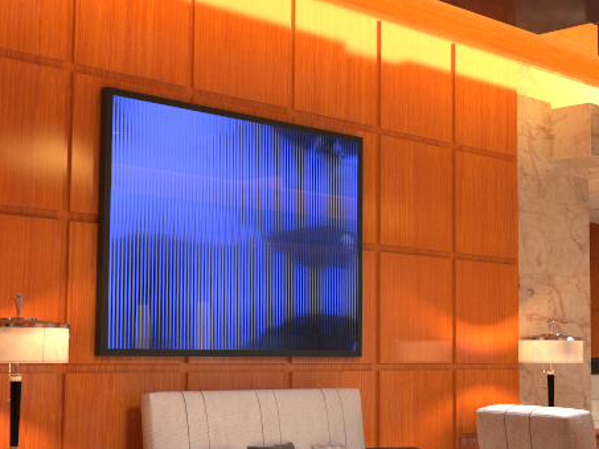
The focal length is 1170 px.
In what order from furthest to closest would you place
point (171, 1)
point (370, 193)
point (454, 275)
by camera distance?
point (454, 275), point (370, 193), point (171, 1)

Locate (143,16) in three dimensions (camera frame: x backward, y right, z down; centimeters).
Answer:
(-669, -88, -117)

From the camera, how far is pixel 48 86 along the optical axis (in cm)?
623

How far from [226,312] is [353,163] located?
1.46m

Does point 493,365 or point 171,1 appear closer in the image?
point 171,1

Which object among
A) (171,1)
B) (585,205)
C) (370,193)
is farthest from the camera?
(585,205)

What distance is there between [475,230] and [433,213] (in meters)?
0.49

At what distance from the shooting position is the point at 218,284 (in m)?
6.84

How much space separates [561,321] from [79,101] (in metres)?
4.68

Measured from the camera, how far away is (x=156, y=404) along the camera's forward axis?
624 cm

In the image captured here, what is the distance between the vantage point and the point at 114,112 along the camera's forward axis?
21.1 ft

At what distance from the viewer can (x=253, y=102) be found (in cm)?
723

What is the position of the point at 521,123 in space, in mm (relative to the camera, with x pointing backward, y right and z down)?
(-9183, 1754, -799)

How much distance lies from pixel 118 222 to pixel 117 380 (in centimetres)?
86

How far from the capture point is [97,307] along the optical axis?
631 centimetres

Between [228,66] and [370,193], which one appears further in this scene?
[370,193]

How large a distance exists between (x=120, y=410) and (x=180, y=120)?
1.66m

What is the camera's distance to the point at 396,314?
313 inches

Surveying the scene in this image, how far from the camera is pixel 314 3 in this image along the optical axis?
25.0ft

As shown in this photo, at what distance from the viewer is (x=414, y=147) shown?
26.9 ft

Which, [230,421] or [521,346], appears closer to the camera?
[230,421]

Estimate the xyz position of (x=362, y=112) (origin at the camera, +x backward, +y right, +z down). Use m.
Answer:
(-7.87, 0.43, -0.75)

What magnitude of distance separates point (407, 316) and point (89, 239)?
8.47ft
